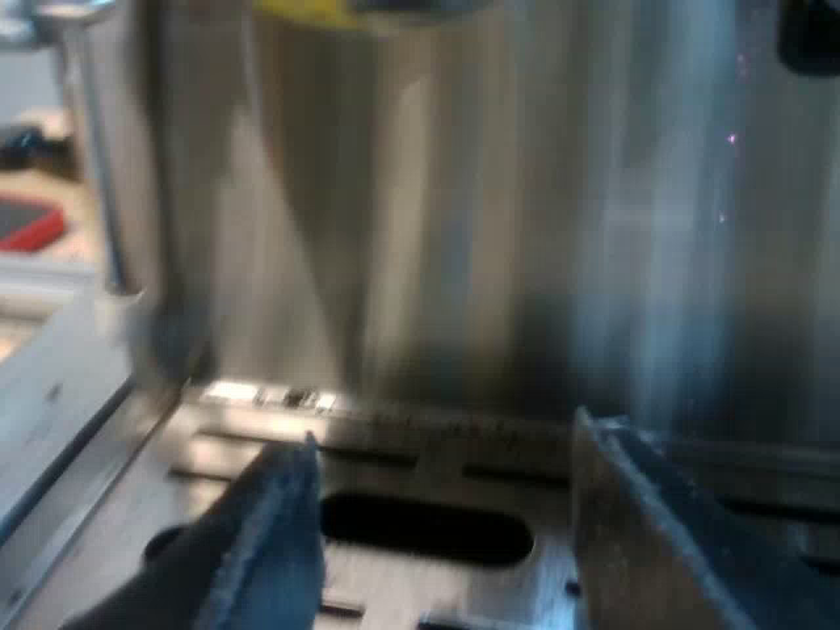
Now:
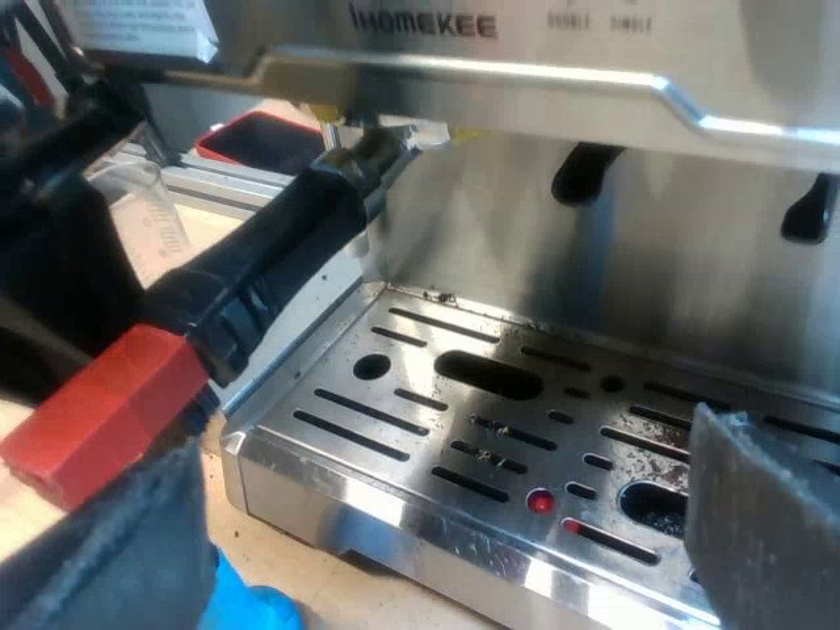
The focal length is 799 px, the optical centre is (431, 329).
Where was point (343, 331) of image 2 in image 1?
[104, 489]
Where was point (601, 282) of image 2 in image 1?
[591, 337]
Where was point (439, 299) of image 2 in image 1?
[287, 402]
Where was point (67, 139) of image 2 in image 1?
moved
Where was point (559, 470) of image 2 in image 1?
out of view
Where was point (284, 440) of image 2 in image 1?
out of view
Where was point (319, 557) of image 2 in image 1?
out of view
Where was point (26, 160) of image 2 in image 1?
out of view
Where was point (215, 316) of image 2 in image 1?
out of view
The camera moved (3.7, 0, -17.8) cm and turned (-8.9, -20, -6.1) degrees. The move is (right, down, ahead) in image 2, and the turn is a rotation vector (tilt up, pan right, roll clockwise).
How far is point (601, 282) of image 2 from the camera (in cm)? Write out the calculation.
Same point in image 1: (591, 337)
Lens distortion: small
With the camera's turn undone = (591, 337) rotated by (8.9, 20, 6.1) degrees = (926, 239)
Disparity in x = 926 − 601 = 325 px
Pixels from centre = 926 − 431 = 495 px
Depth = (focal length × move right − pixels from centre × move ahead) / disparity = (799 × 3.7 − 495 × (-17.8)) / 325 = (2956.3 − (-8811)) / 325 = 11767.3 / 325 = 36.2 cm
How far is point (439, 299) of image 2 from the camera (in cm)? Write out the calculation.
Same point in image 1: (287, 402)
Lens distortion: small
With the camera's turn undone = (287, 402) rotated by (8.9, 20, 6.1) degrees = (569, 276)
Disparity in x = 569 − 439 = 130 px
Pixels from centre = 569 − 431 = 138 px
Depth = (focal length × move right − pixels from centre × move ahead) / disparity = (799 × 3.7 − 138 × (-17.8)) / 130 = (2956.3 − (-2456.4)) / 130 = 5412.7 / 130 = 41.6 cm
